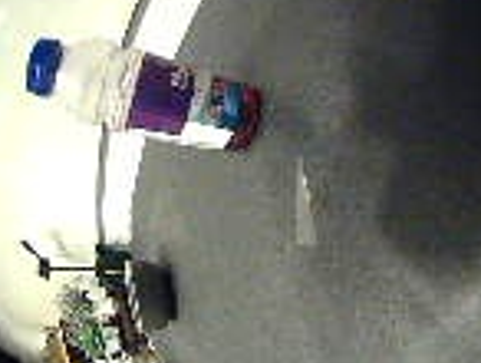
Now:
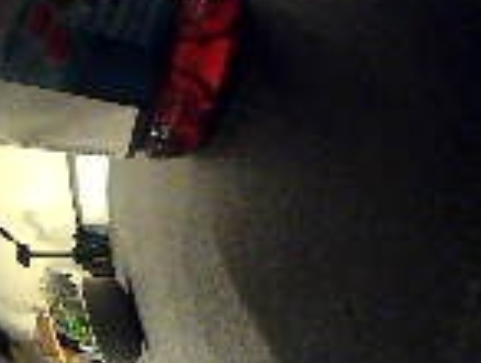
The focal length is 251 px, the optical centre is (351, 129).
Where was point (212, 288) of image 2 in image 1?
[248, 194]
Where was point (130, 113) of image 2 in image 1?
[230, 133]
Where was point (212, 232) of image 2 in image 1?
[250, 173]
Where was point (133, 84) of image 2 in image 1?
[233, 125]
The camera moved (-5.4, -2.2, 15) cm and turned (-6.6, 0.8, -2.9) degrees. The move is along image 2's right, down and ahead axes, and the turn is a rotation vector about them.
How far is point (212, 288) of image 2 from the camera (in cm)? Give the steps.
Same point in image 1: (248, 194)
Lens distortion: too large to triangulate
Estimated depth ≈ 6.5 cm
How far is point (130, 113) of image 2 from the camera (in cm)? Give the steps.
Same point in image 1: (230, 133)
Lens distortion: too large to triangulate
Estimated depth ≈ 4.5 cm
